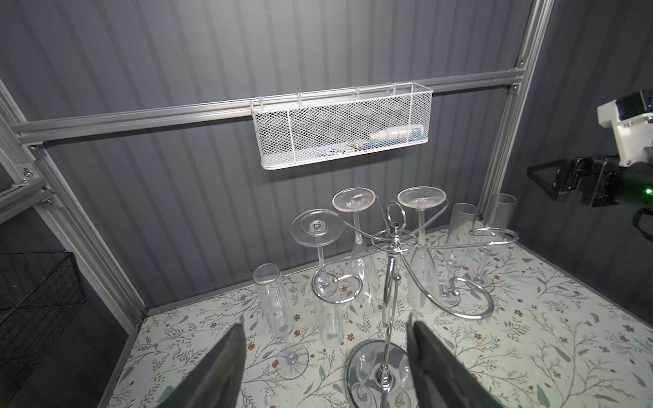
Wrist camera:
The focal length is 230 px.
In camera coordinates, the spot at [127, 69] has a depth of 43.8 cm.
Relative to the camera, the spot at [196, 350] sits at a depth of 53.2 cm.
From where the picture was taken, the spot at [512, 99] is about 70.4 cm away.
The 3D distance between the spot at [196, 350] and the spot at [551, 41] comes to 116.0 cm.
